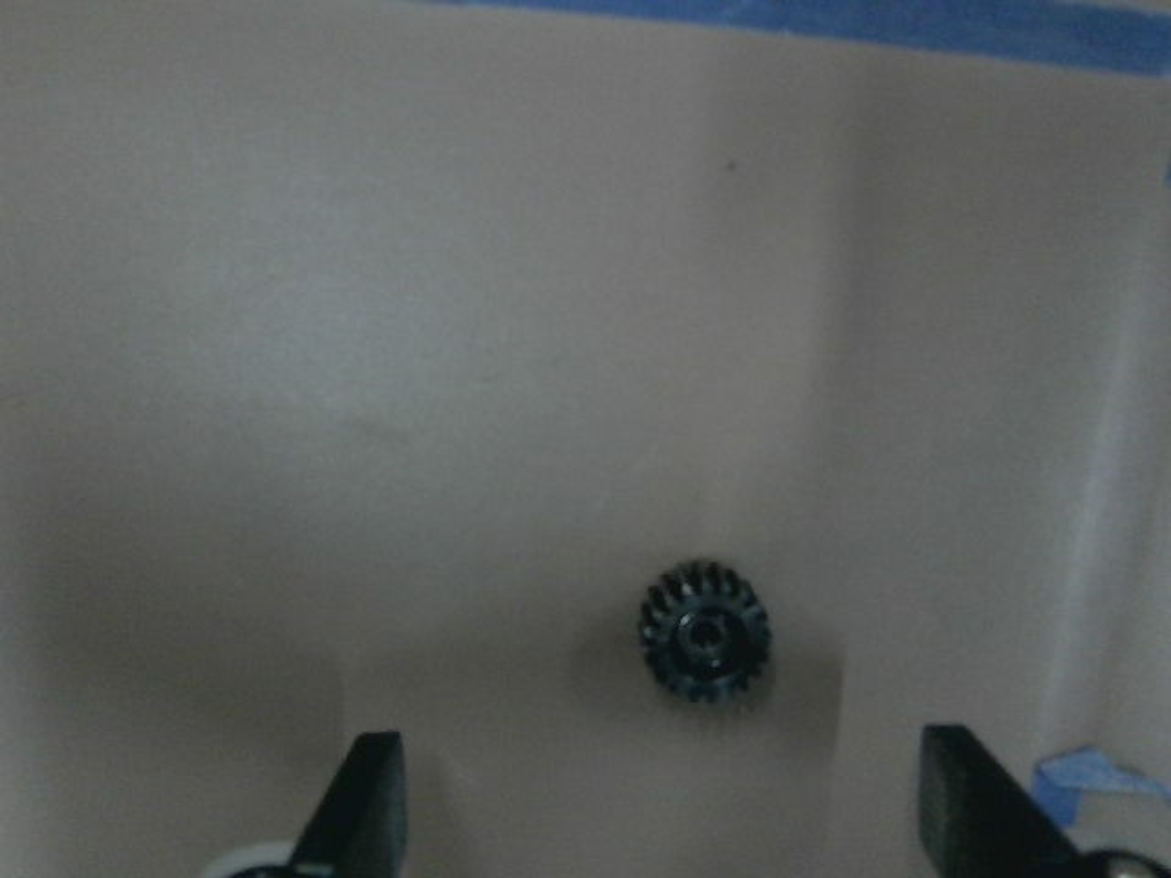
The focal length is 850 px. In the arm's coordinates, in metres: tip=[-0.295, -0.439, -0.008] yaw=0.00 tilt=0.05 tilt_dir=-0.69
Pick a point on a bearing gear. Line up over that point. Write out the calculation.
Bearing gear: at (705, 631)
Going straight down, the gripper lands at: (656, 746)
Offset right in the image ~ 0.008 m
Offset up in the image ~ 0.027 m
Image right, in the arm's axes = (cos(yaw), sin(yaw)) = (cos(0.00), sin(0.00)) = (1.000, 0.000)
Image up, in the arm's axes = (-sin(yaw), cos(yaw)) = (0.000, 1.000)
Move = offset right * image right + offset up * image up = 0.008 * (1.000, 0.000) + 0.027 * (0.000, 1.000) = (0.008, 0.027) m
Goal = tip + move = (-0.295, -0.439) + (0.008, 0.027) = (-0.287, -0.412) m
Length of the move = sqrt(0.008**2 + 0.027**2) = 0.028 m
Lined up before the move (within 0.02 m)? 0.028 >= 0.02, so no
